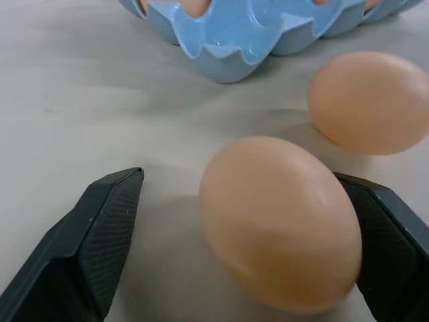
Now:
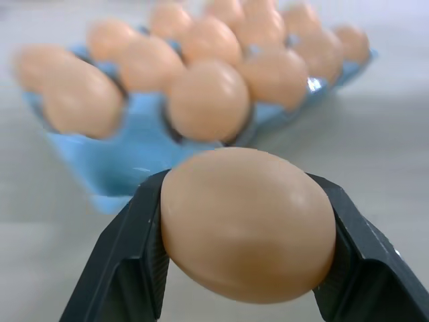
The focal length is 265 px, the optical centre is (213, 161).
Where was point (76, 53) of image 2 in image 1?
out of view
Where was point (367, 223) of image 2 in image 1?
on the gripper
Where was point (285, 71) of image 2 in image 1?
out of view
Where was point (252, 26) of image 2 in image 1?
out of view
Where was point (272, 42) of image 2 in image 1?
out of view
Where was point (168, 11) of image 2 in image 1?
out of view
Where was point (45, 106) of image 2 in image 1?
out of view
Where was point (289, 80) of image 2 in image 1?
out of view
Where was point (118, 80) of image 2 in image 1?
out of view
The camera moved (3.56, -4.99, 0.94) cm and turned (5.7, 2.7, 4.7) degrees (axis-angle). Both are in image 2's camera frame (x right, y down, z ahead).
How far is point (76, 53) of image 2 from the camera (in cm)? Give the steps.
Match in image 1: out of view, so can't triangulate
Depth: about 17.7 cm
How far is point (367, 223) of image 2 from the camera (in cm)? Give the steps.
Match in image 1: it moves with the camera, so can't triangulate
Depth: about 6.5 cm
